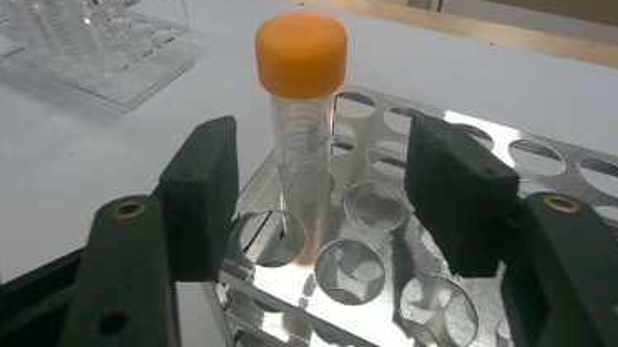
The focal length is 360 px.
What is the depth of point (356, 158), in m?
0.128
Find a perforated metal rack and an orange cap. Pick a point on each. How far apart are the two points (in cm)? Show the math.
Perforated metal rack: pixel (298, 283), depth ≈ 9.6 cm
Orange cap: pixel (301, 37), depth ≈ 7.9 cm
Gap in the image plane ≈ 6.0 cm
Depth gap = 9.6 - 7.9 = 1.7 cm
Total distance = sqrt(gap in the image plane^2 + depth gap^2) = sqrt(6.0^2 + 1.7^2) = 6.2 cm
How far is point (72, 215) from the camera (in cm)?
19.7
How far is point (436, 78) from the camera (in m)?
0.300
